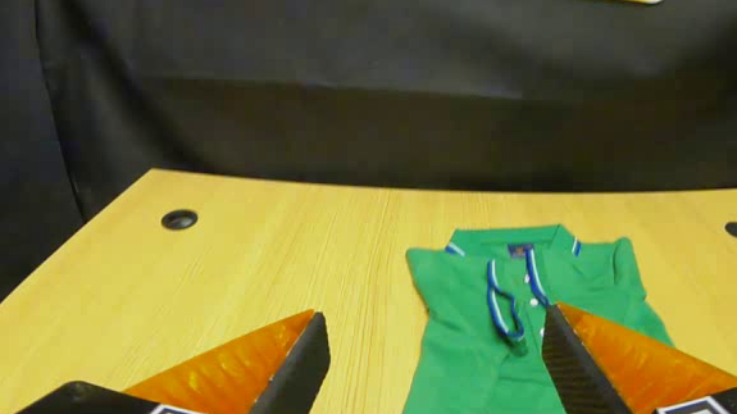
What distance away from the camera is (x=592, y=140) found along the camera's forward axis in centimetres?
53.9

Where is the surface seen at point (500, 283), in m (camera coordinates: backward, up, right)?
(-0.406, -0.095, 0.131)

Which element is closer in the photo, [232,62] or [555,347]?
[555,347]

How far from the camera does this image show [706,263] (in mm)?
400

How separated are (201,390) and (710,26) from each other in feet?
2.297

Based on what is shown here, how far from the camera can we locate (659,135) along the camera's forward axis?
519 mm

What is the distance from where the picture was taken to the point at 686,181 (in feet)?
1.838

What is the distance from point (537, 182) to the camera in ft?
1.968

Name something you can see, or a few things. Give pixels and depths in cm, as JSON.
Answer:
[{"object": "table", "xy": [168, 289], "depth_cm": 40.9}]

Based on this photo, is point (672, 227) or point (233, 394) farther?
point (672, 227)

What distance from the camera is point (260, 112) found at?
1.882 ft

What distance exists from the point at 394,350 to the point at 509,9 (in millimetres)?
459

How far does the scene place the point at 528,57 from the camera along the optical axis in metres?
0.470

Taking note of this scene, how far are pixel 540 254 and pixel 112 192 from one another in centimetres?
78.5

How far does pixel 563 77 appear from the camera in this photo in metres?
0.481

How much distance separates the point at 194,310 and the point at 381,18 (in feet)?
1.452

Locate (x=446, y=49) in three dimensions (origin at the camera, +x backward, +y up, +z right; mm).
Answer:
(-479, 226, 97)

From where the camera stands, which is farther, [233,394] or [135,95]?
[135,95]
